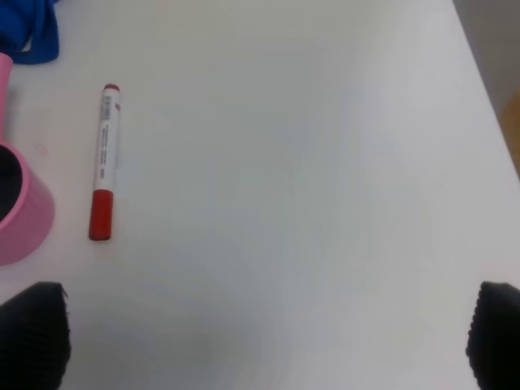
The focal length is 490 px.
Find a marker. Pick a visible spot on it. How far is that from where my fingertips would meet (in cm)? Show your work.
Where the fingertips would meet: at (277, 323), depth ~ 12.0 cm
Marker: at (104, 162), depth ~ 39.1 cm
Forward = object depth - fingertip depth = 39.1 - 12.0 = 27.1 cm
Right of the fingertips ~ -12.7 cm
Down from the fingertips ~ -5.9 cm
Straight-line distance = sqrt(forward**2 + right**2 + down**2) = sqrt(27.1**2 + (-12.7)**2 + (-5.9)**2) = 30.5 cm
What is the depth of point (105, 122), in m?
0.408
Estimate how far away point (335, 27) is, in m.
0.471
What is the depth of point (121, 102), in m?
0.436
